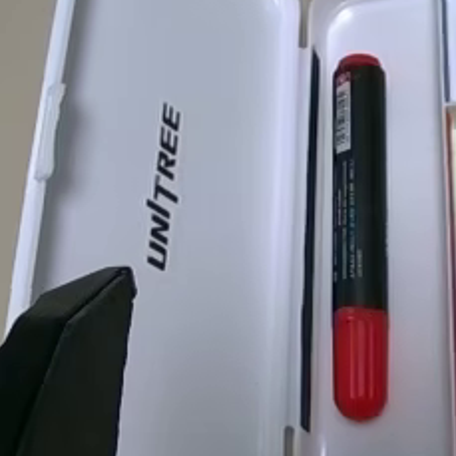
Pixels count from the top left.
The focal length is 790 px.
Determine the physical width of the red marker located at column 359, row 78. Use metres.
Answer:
0.016 metres.
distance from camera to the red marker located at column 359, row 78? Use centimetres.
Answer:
26.8 centimetres.
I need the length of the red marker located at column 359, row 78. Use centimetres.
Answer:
12.4 centimetres.
